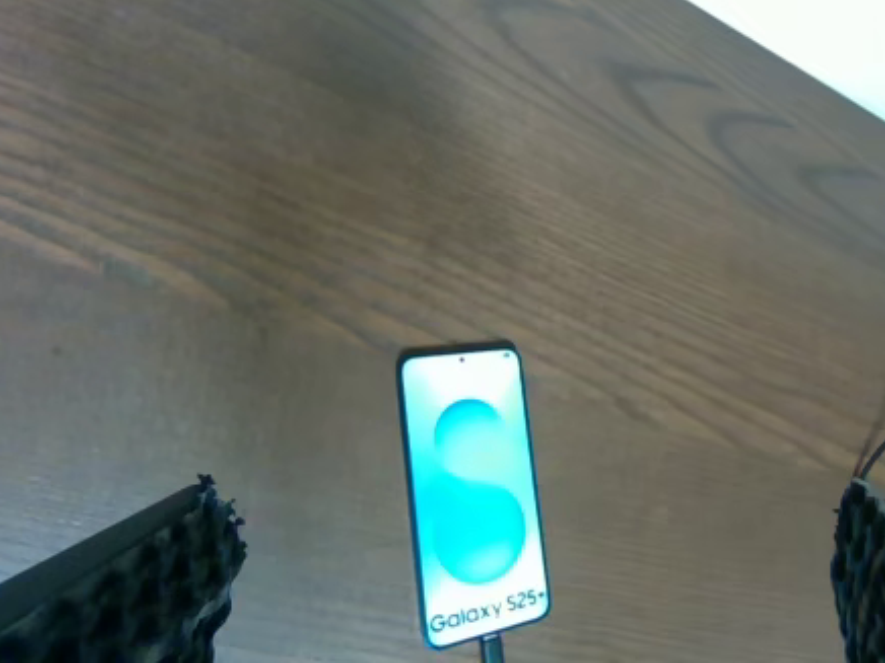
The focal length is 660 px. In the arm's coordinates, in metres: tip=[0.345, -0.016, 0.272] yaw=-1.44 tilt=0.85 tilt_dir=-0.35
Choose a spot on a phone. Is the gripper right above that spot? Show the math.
Phone: at (467, 440)
Spot straight below the gripper: (280, 491)
Error right in the image: about 0.096 m
Error up in the image: about 0.029 m
Image right, in the arm's axes = (cos(yaw), sin(yaw)) = (cos(-1.44), sin(-1.44)) = (0.130, -0.991)
Image up, in the arm's axes = (-sin(yaw), cos(yaw)) = (0.991, 0.130)
Move = error right * image right + error up * image up = 0.096 * (0.130, -0.991) + 0.029 * (0.991, 0.130) = (0.041, -0.091) m
Target = tip + move = (0.345, -0.016) + (0.041, -0.091) = (0.386, -0.107) m
Distance to move = sqrt(0.041^2 + (-0.091)^2) = 0.100 m
Lined up (within 0.02 m)? 0.100 >= 0.02, so no
